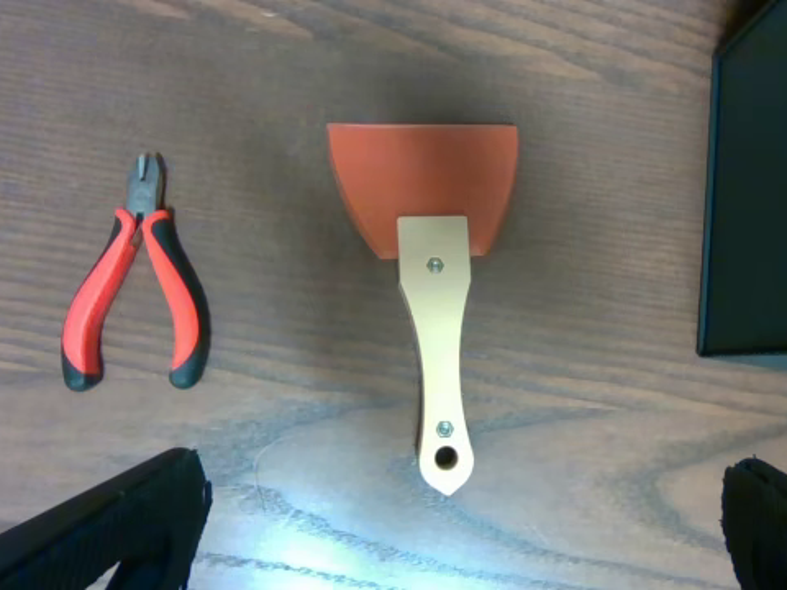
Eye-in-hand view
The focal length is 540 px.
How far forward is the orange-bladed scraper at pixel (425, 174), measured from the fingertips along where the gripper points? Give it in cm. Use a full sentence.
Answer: Along the tool axis, the orange-bladed scraper at pixel (425, 174) sits beyond the tool tip by 19.3 cm.
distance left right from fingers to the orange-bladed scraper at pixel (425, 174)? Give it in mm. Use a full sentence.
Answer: The lateral offset of the orange-bladed scraper at pixel (425, 174) from the gripper fingertips is 21 mm left.
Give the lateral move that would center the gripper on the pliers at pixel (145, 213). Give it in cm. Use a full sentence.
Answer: Centering the tool tip on the pliers at pixel (145, 213) calls for a sideways translation of 14.7 cm left.
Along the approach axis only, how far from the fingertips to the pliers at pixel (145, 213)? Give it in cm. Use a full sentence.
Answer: Counting only the direction the gripper points, the pliers at pixel (145, 213) is ahead of the jaw tips by 16.2 cm.
